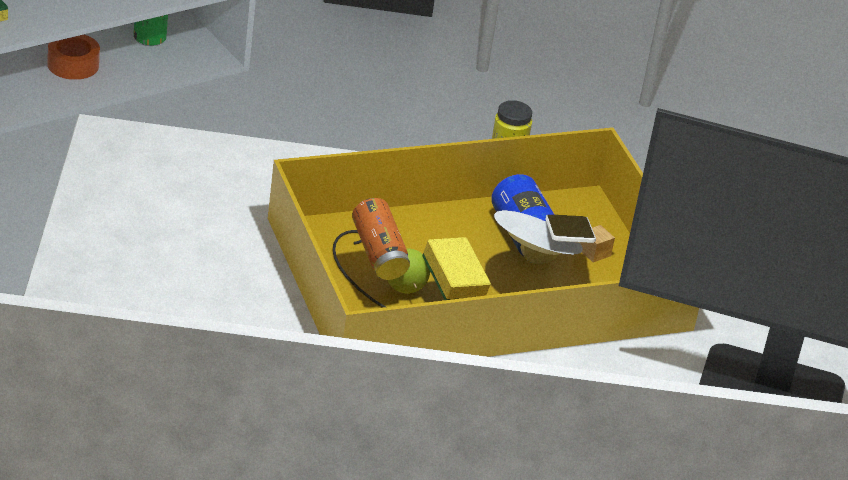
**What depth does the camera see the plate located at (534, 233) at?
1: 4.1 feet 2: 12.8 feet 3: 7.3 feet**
2

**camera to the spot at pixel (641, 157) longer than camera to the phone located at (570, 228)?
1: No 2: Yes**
2

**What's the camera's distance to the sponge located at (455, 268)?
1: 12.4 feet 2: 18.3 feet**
1

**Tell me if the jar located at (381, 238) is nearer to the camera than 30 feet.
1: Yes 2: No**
1

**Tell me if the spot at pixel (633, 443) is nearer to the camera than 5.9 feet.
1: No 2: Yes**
1

